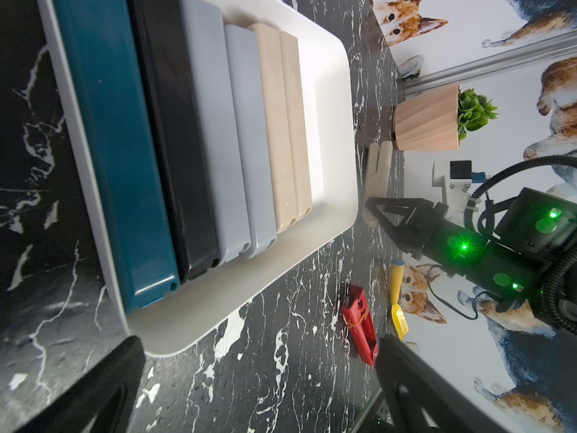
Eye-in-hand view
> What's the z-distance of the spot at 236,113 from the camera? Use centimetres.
14 cm
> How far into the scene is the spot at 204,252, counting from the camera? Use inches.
5 in
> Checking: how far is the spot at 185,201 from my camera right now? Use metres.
0.12 m
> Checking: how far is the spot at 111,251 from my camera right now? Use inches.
4 in
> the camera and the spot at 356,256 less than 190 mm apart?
Nope
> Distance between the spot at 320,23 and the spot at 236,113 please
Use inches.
10 in
